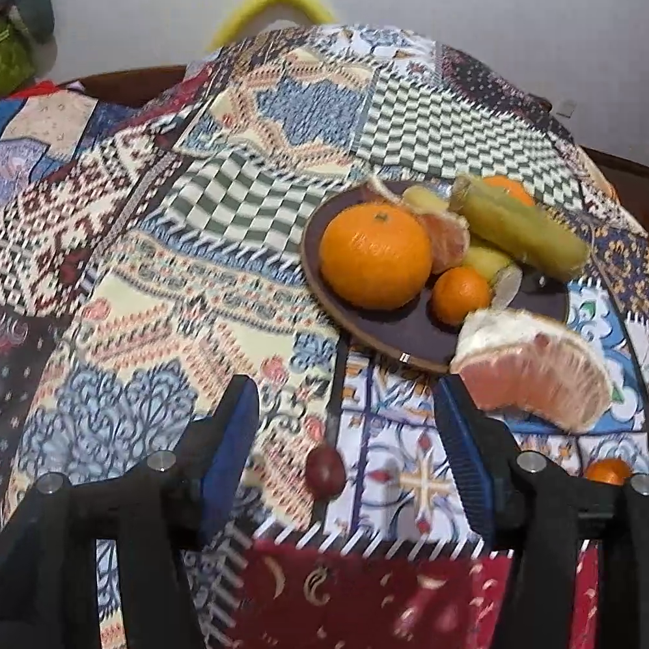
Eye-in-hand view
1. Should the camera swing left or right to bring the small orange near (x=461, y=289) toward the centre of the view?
right
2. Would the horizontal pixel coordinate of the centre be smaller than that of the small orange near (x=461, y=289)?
yes
